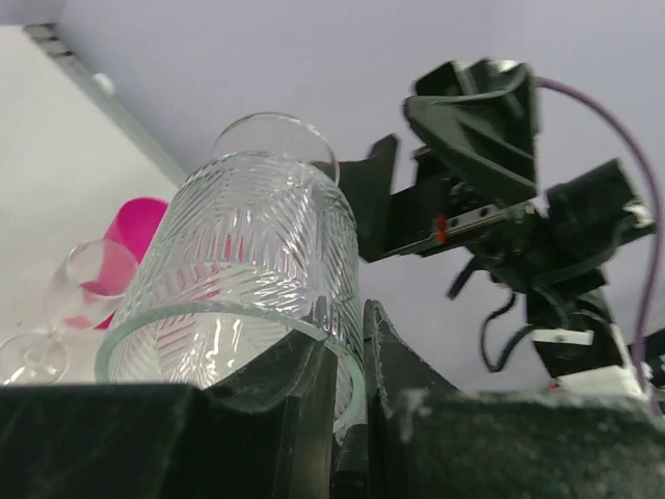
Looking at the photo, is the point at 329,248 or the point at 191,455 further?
the point at 329,248

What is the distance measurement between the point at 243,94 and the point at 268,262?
66.7cm

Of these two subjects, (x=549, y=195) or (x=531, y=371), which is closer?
(x=549, y=195)

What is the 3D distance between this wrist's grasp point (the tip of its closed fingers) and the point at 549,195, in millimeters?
217

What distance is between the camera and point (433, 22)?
0.571 metres

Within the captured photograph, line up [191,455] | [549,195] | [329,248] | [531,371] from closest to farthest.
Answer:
[191,455] < [329,248] < [549,195] < [531,371]

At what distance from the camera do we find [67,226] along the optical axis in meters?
0.593

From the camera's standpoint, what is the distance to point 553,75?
562 millimetres

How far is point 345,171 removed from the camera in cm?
27.8

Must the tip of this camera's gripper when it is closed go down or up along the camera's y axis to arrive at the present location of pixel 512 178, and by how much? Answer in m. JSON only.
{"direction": "up", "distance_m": 0.053}

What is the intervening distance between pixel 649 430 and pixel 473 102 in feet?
0.734

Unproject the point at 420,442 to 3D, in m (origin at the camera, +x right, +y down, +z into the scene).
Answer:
(0.006, 0.013, 0.030)

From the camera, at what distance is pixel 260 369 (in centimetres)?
8.6

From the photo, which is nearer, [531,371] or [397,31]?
[397,31]

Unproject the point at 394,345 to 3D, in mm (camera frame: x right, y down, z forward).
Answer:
(14, 21, 98)

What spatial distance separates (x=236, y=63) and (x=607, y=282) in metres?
0.601

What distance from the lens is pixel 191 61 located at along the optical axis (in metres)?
0.721

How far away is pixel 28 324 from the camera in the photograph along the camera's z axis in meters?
0.508

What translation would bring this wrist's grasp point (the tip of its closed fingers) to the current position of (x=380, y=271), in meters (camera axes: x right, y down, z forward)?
(0.079, 0.020, 0.631)

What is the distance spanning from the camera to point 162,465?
30 mm

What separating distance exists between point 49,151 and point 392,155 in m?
0.530

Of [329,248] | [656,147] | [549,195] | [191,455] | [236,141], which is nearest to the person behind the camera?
[191,455]

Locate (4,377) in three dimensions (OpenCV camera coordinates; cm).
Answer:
(-32.7, 12.9, 47.0)

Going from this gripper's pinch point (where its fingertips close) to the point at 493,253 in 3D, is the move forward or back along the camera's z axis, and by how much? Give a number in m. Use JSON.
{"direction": "forward", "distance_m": 0.150}

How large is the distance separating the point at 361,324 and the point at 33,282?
541mm

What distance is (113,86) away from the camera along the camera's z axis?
0.794 m

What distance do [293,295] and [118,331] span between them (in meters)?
0.043
